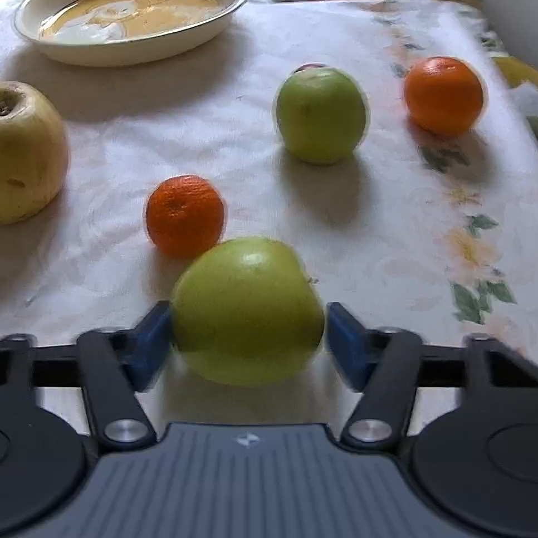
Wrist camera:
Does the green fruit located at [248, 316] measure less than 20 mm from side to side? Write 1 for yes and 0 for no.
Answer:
0
